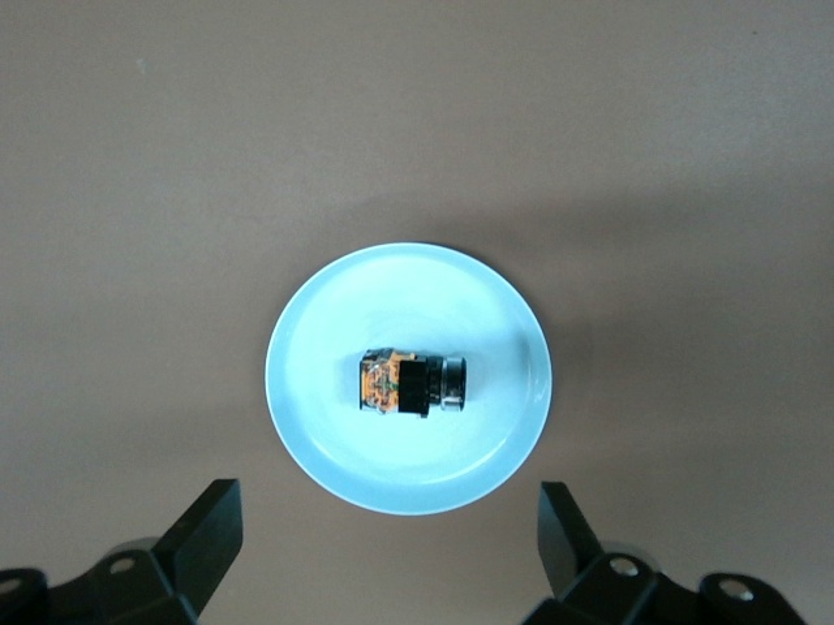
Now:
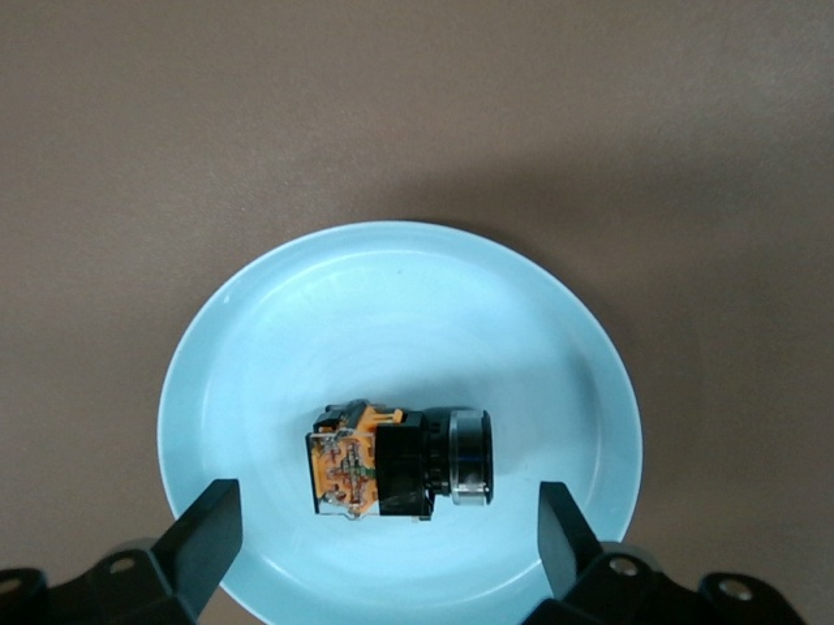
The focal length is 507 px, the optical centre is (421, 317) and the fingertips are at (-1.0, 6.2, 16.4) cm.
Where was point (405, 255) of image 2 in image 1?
[424, 263]
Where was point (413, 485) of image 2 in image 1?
[419, 395]
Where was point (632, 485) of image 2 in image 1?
[544, 409]
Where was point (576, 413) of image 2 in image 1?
[517, 365]
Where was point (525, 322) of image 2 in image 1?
[491, 308]
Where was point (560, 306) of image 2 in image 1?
[512, 300]
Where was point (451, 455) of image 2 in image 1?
[442, 380]
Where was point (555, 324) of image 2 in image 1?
[508, 310]
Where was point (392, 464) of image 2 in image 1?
[408, 382]
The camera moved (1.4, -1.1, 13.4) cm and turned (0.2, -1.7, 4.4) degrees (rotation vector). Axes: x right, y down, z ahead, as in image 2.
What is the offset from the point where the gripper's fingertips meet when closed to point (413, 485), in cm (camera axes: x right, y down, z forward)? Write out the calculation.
In image 1: (419, 395)
Lens distortion: small
With the camera's turn undone = (419, 395) rotated by (-0.2, 1.7, -4.4) degrees = (440, 396)
Parallax in y = 396 - 485 = -89 px
Pixels from centre = 396 - 317 = 79 px
Depth = (focal length * move down - pixels from centre * move ahead) / parallax = (507 * (-1.1) - 79 * 13.4) / (-89) = (-557.7 - 1058.6) / (-89) = -1616.3 / (-89) = 18.2 cm
Right of the camera = (x - centre x) * depth / focal length = (413 - 421) * 18.2 / 507 = -0.3 cm
Down from the camera = (y - centre y) * depth / focal length = (485 - 317) * 18.2 / 507 = 6.0 cm
Offset = (right, down, depth) - fingertips = (-0.3, 6.0, 18.2) - (-1.0, 6.2, 16.4) = (0.7, -0.2, 1.8) cm
If I closed now, would that point be between the fingertips? no
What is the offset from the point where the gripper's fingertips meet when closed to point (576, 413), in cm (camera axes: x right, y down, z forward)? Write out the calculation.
In image 1: (517, 365)
Lens distortion: small
With the camera's turn undone = (517, 365) rotated by (-0.2, 1.7, -4.4) degrees = (536, 359)
Parallax in y = 359 - 413 = -54 px
Pixels from centre = 359 - 317 = 42 px
Depth = (focal length * move down - pixels from centre * move ahead) / parallax = (507 * (-1.1) - 42 * 13.4) / (-54) = (-557.7 - 562.8) / (-54) = -1120.5 / (-54) = 20.8 cm
Right of the camera = (x - centre x) * depth / focal length = (576 - 421) * 20.8 / 507 = 6.4 cm
Down from the camera = (y - centre y) * depth / focal length = (413 - 317) * 20.8 / 507 = 3.9 cm
Offset = (right, down, depth) - fingertips = (6.4, 3.9, 20.8) - (-1.0, 6.2, 16.4) = (7.4, -2.3, 4.4) cm
If I closed now, would that point be between the fingertips? no
